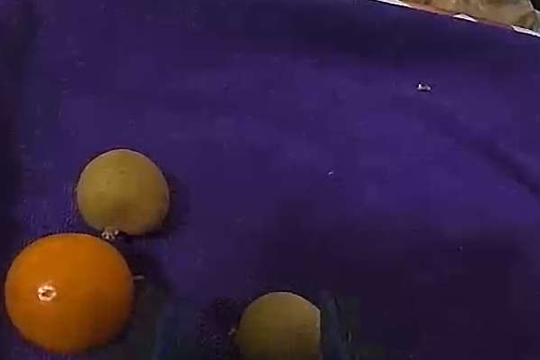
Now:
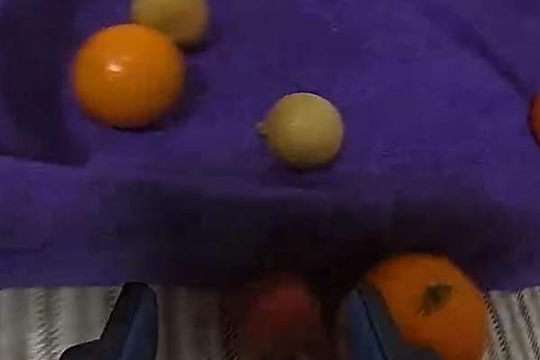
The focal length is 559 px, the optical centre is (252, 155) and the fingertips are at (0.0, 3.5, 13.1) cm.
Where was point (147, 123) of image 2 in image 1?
[96, 344]
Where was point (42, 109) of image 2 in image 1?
out of view
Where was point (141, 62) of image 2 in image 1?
[79, 282]
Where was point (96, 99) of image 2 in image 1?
[33, 325]
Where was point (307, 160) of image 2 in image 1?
out of view
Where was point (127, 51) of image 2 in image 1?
[61, 271]
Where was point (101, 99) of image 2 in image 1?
[39, 325]
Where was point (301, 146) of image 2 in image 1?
[277, 355]
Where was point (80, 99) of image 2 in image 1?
[15, 325]
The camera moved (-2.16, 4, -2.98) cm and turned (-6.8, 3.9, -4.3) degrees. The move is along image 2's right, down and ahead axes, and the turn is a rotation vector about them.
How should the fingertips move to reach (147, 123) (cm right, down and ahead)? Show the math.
Same point in image 1: (96, 344)
Lens distortion: too large to triangulate
Estimated depth ≈ 16.3 cm
Right of the camera = (x − centre x) × depth / focal length = (147 − 252) × 16.3 / 559 = -3.1 cm
Down from the camera = (y − centre y) × depth / focal length = (123 − 155) × 16.3 / 559 = -0.9 cm
From the fingertips = (right, down, depth) − fingertips = (-3.1, -0.9, 16.3) − (0.0, 3.5, 13.1) = (-3.1, -4.4, 3.2) cm
Is that point where the fingertips would close? no
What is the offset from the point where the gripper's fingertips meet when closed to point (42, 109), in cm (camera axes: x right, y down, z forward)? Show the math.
Same point in image 1: out of view, so can't triangulate
Estimated depth ≈ 15.0 cm
Right of the camera ≈ -6.0 cm
Down from the camera ≈ -1.3 cm
From the fingertips = (right, down, depth) − fingertips = (-6.0, -1.3, 15.0) − (0.0, 3.5, 13.1) = (-6.0, -4.8, 1.9) cm
Is that point where the fingertips would close? no
